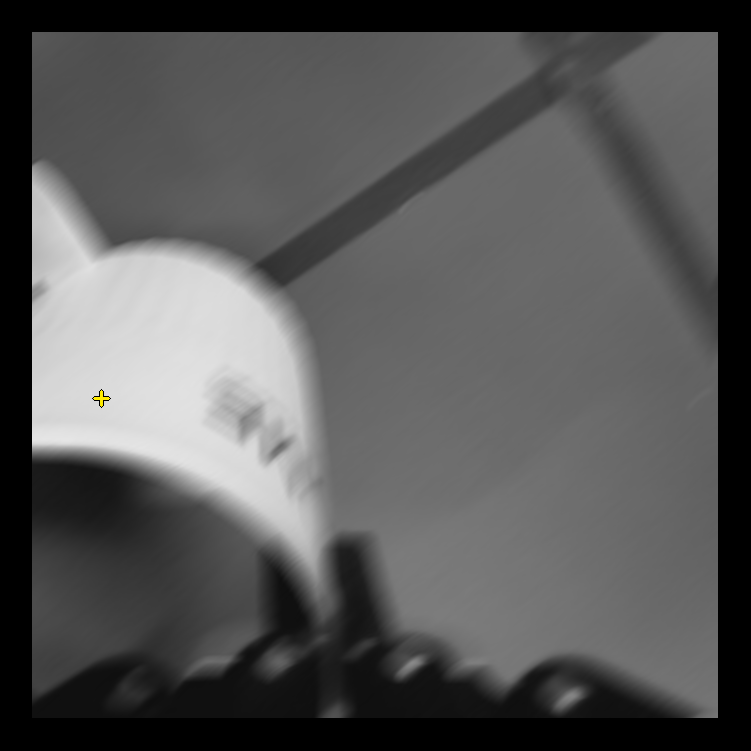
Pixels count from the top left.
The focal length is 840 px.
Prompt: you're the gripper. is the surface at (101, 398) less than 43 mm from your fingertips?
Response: nope

